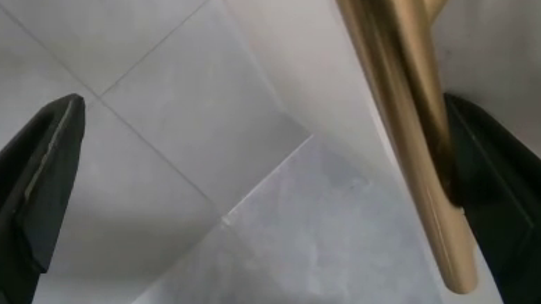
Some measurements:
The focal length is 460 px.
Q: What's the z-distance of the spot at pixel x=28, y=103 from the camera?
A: 21.8 inches
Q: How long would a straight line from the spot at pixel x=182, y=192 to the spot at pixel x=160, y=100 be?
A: 8.0 inches
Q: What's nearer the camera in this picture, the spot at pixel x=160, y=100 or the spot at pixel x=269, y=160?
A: the spot at pixel x=160, y=100
